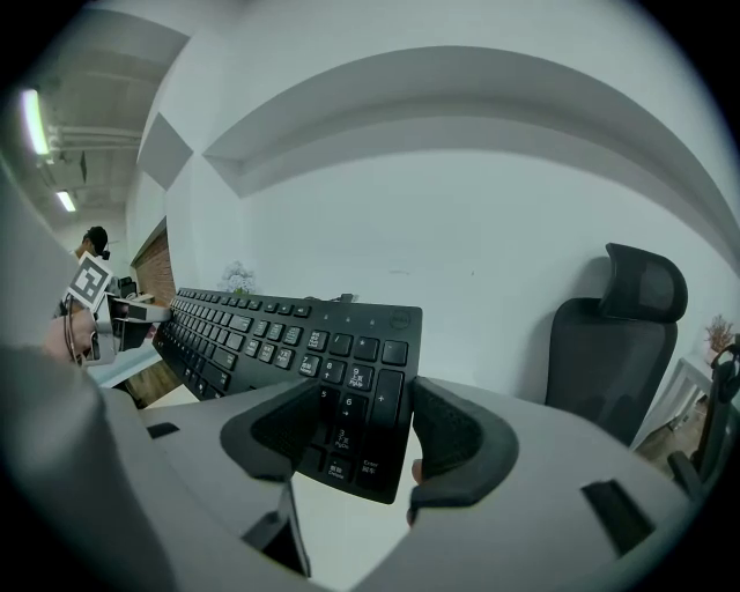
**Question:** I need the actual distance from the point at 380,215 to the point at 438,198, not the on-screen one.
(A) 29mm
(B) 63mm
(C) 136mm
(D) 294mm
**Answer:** C

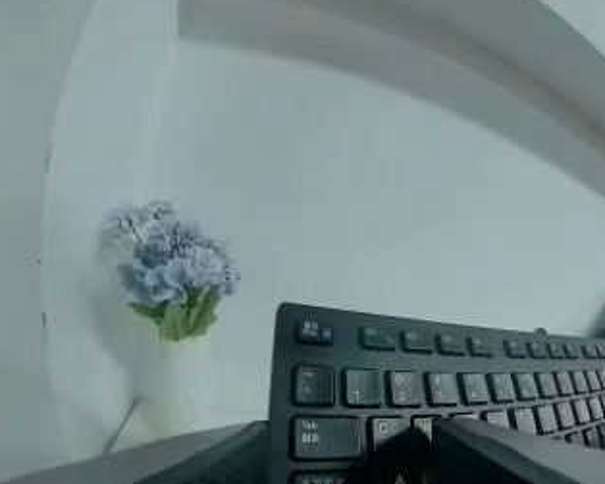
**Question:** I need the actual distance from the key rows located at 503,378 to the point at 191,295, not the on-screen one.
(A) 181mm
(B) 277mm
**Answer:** B

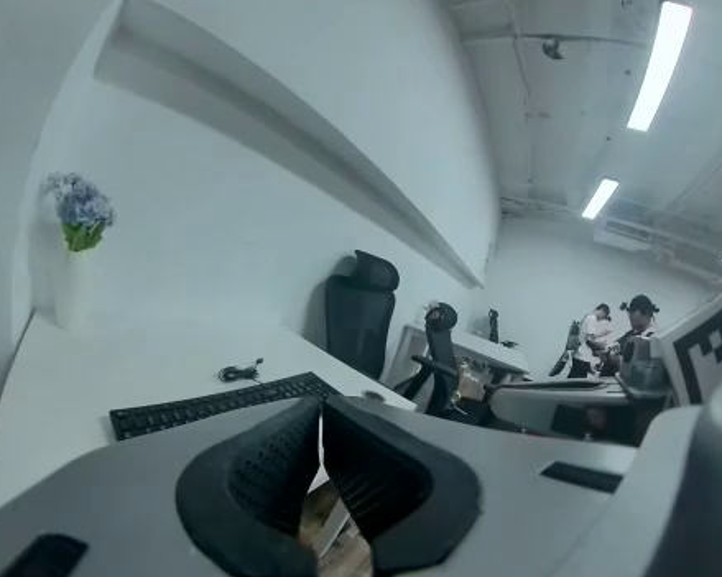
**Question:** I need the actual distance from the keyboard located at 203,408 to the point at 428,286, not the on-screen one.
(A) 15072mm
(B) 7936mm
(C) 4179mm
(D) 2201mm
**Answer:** D

